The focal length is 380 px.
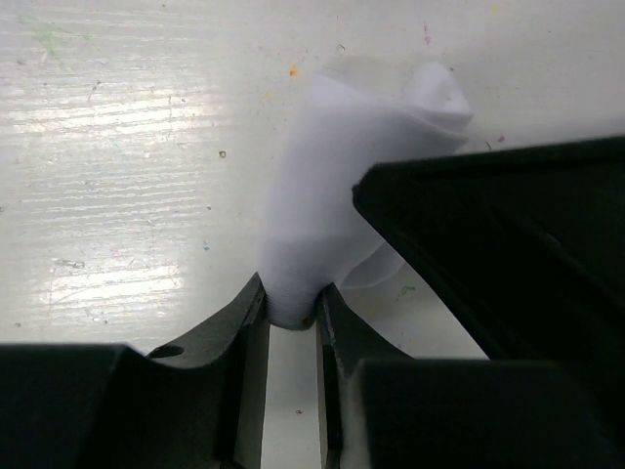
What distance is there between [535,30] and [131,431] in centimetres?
20.3

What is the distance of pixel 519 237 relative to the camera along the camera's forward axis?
0.08m

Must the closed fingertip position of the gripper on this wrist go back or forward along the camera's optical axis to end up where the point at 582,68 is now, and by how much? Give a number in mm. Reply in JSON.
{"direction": "forward", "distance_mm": 20}

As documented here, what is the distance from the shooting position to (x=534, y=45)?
165mm

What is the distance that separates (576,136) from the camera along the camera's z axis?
176mm

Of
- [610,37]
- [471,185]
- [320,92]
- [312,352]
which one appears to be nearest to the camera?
[312,352]

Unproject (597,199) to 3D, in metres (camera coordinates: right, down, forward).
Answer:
(0.053, -0.007, 0.069)

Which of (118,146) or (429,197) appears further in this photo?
(118,146)

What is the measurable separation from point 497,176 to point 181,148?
120 mm

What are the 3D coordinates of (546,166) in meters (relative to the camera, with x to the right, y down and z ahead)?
(0.046, -0.014, 0.073)

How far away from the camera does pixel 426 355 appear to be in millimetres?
189

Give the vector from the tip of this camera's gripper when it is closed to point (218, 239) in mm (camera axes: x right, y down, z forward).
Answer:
(-34, -16, 13)

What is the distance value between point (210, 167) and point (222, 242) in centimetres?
3.2

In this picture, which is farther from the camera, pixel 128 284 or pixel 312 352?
pixel 128 284

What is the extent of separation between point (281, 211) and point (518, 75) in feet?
0.40

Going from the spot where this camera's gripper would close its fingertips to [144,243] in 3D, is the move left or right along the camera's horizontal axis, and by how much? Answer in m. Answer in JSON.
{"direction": "left", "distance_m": 0.064}

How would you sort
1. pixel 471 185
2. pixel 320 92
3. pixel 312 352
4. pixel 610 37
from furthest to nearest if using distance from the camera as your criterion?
1. pixel 610 37
2. pixel 320 92
3. pixel 471 185
4. pixel 312 352

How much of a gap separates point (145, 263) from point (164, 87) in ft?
0.23

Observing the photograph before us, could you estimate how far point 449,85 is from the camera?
158 millimetres

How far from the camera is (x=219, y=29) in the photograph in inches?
5.75

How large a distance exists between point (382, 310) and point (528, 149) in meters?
0.12

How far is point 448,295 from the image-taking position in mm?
89

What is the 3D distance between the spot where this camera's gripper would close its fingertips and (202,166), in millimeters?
60

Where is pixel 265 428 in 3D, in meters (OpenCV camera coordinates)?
(-0.008, 0.032, 0.063)

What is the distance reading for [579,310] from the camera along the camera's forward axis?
0.237 ft

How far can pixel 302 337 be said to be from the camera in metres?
0.09

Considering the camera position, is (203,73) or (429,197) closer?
(429,197)
